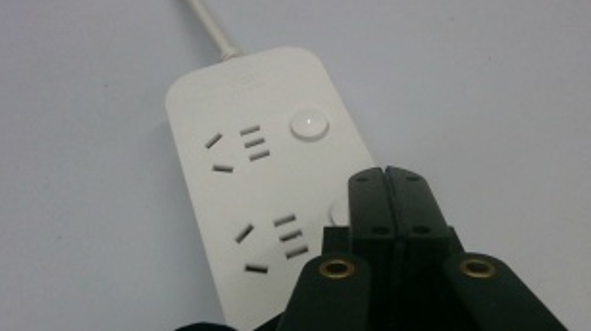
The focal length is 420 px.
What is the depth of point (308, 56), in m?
0.185
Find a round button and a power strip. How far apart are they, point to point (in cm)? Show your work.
Round button: pixel (308, 126), depth ≈ 16.4 cm
Power strip: pixel (255, 195), depth ≈ 15.2 cm
Difference in the image plane ≈ 3.3 cm
Depth difference = 16.4 − 15.2 = 1.2 cm
Total distance = √(difference in the image plane² + depth difference²) = √(3.3² + 1.2²) = 3.5 cm
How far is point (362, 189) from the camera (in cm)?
10.2
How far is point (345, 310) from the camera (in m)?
0.067
